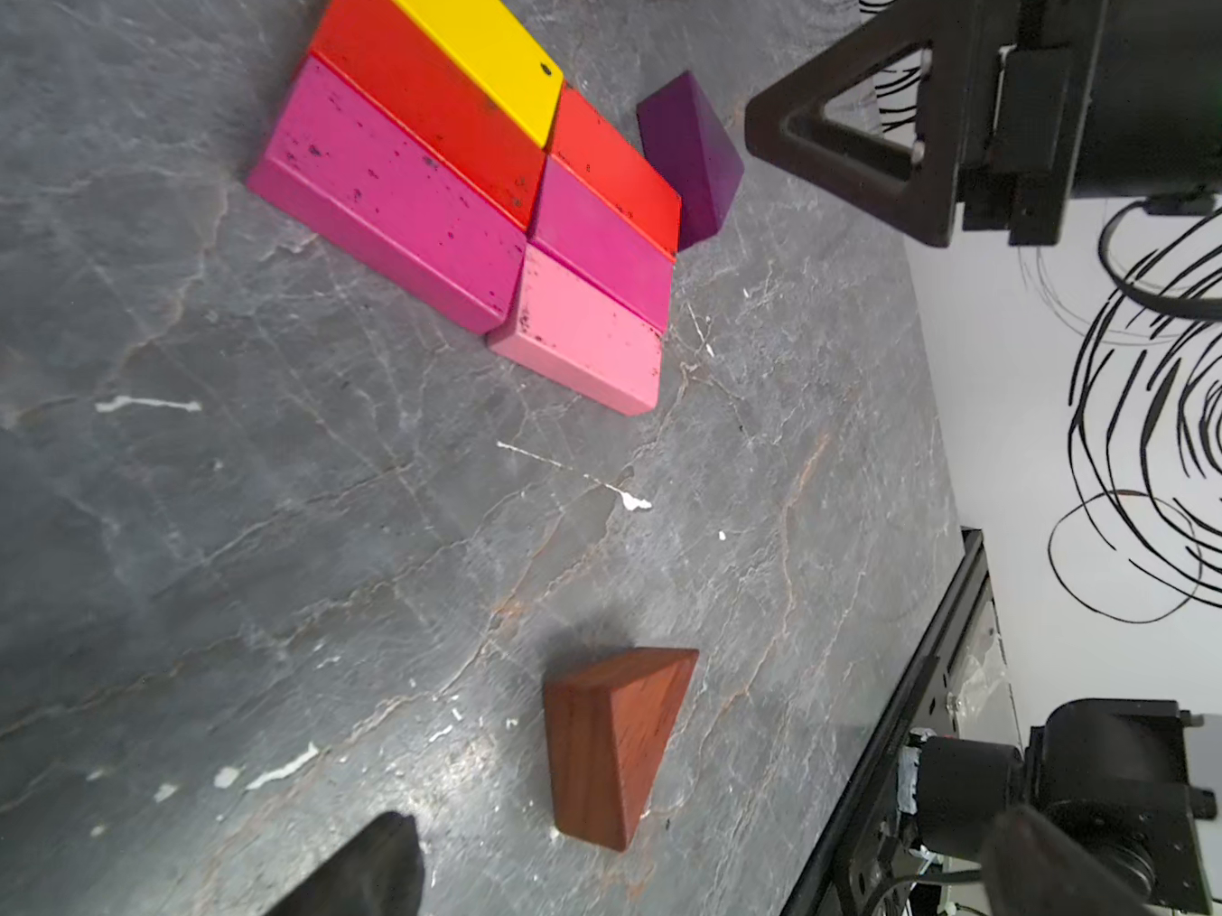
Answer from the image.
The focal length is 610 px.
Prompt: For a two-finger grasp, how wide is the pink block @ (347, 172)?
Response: ~1.2 in

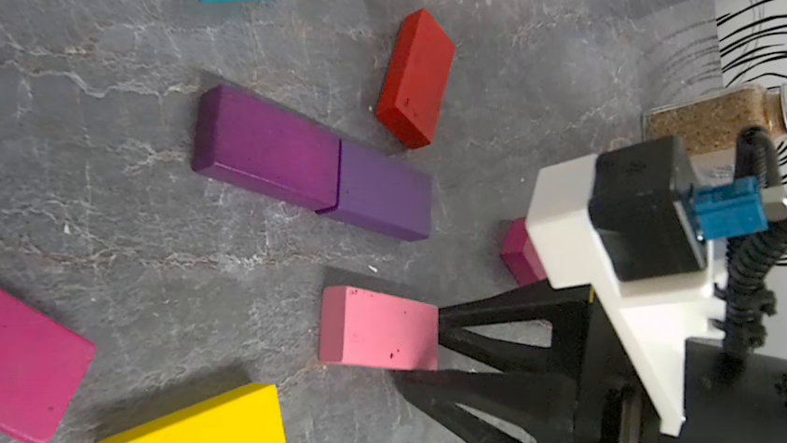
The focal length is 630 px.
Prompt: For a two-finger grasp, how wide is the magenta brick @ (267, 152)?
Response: ~1.3 in

